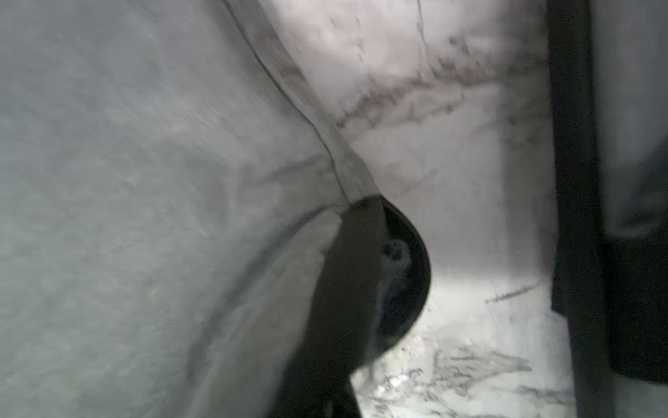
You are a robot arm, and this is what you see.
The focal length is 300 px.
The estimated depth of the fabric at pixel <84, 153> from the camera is 13 cm.
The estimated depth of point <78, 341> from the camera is 14 cm.
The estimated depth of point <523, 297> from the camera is 14 cm.
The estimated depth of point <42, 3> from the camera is 12 cm.
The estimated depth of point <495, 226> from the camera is 14 cm.
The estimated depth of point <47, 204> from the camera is 13 cm.
